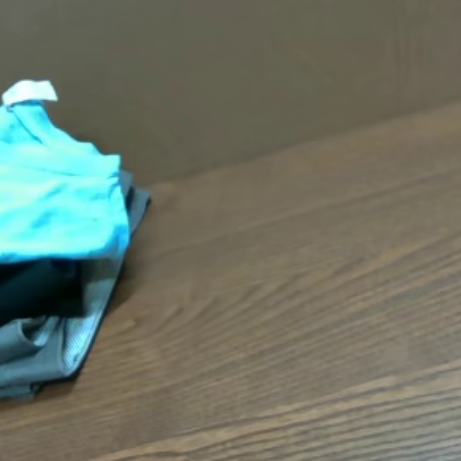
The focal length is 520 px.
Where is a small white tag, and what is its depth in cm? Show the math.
Pixel: (24, 91)
Edge pixels: (3, 94), (53, 88)
Apparent size = √((53 - 3)² + (94 - 88)²) = 50 px
True size ≈ 4.3 cm
Depth = focal length × true size / apparent size = 520 × 4.3 / 50 = 44.7 cm
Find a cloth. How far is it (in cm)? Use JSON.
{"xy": [3, 197], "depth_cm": 38.7}
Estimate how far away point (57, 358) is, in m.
0.352
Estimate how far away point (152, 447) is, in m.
0.298
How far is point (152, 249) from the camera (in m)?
0.489
